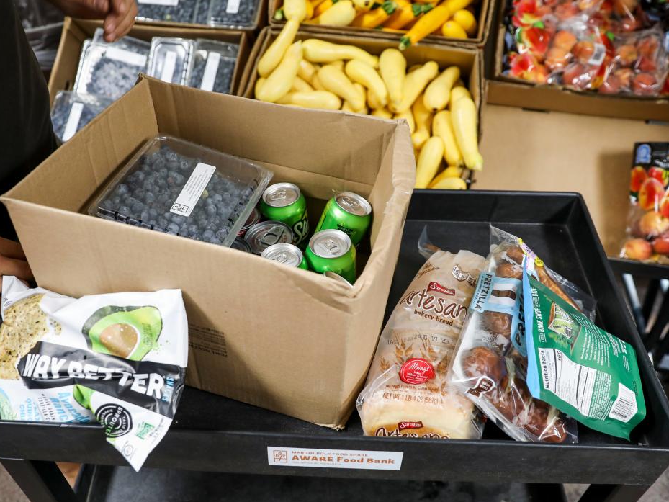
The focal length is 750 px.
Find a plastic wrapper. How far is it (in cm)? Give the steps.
Pixel: (506, 346)
Opposite edges: (501, 230), (517, 439)
Size in pixels = sqrt((517 - 501)^2 + (439 - 230)^2) = 210 px
Real size: about 23.3 cm
Distance = focal length * real size / size in pixels = 750 * 23.3 / 210 = 83.2 cm
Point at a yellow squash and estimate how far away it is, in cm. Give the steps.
Pixel: (466, 130)
Opposite edges: (458, 94), (476, 171)
Size in pixels = sqrt((476 - 458)^2 + (171 - 94)^2) = 79 px
Real size: about 17.0 cm
Distance = focal length * real size / size in pixels = 750 * 17.0 / 79 = 161.4 cm
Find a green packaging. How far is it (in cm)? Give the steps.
Pixel: (580, 365)
Opposite edges: (523, 276), (631, 430)
Size in pixels = sqrt((631 - 523)^2 + (430 - 276)^2) = 188 px
Real size: about 20.2 cm
Distance = focal length * real size / size in pixels = 750 * 20.2 / 188 = 80.6 cm
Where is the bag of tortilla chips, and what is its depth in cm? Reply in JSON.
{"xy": [93, 361], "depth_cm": 75.8}
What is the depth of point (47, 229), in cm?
77.0
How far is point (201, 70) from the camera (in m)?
1.87
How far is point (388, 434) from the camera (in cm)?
83.1
